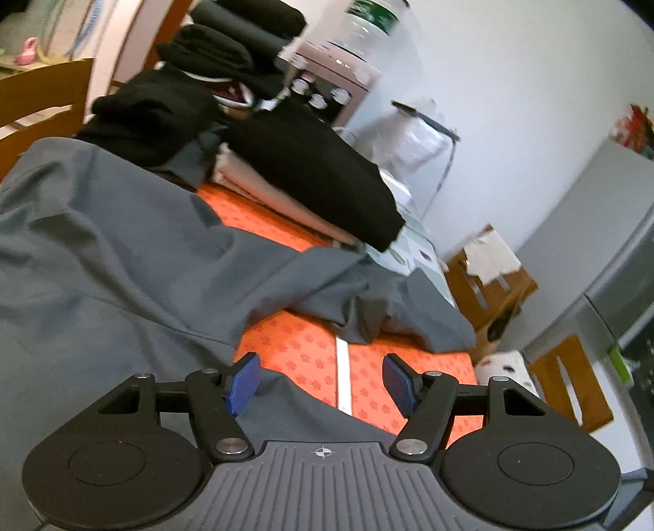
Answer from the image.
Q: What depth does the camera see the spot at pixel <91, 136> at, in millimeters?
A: 314mm
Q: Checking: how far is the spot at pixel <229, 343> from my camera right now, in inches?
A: 9.7in
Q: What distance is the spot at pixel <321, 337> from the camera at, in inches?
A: 14.3in
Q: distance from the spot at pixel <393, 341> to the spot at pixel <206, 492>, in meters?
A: 0.404m
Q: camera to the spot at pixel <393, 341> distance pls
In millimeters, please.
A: 428mm
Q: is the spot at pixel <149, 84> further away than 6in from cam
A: yes
